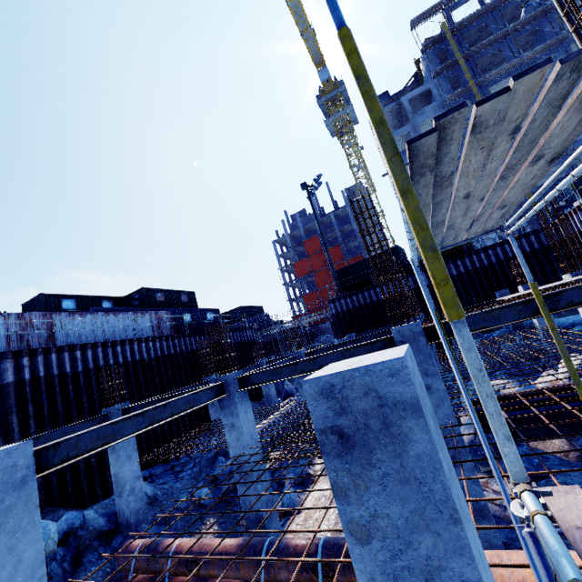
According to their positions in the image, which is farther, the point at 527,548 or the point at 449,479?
the point at 527,548

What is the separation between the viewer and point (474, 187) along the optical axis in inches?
110

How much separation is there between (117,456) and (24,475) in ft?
22.8

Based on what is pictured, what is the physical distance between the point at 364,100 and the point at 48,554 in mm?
12578

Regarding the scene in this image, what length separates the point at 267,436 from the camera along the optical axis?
1180 centimetres

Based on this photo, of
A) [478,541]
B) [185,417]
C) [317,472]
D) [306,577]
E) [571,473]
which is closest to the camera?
[478,541]

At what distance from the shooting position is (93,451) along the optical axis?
4758 mm

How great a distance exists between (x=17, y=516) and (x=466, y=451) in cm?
702

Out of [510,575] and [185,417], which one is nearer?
[510,575]

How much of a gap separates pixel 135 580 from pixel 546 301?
11210mm

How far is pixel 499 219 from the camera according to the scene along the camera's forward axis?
434 centimetres

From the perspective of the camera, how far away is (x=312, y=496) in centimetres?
947

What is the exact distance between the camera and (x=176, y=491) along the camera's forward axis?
482 inches

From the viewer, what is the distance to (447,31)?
34.7 m

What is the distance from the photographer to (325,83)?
184 feet

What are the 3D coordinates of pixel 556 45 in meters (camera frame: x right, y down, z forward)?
(29.35, -27.13, 32.22)

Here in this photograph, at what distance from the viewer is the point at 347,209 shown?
65.6 m

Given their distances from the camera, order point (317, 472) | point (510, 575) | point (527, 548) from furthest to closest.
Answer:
1. point (317, 472)
2. point (510, 575)
3. point (527, 548)

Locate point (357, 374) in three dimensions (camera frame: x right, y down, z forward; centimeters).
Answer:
(37, 46, 160)

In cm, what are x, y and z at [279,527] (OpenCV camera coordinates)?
(-30, 623, 765)

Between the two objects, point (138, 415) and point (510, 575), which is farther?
point (138, 415)

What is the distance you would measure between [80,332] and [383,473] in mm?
19491

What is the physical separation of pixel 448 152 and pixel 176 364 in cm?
1959
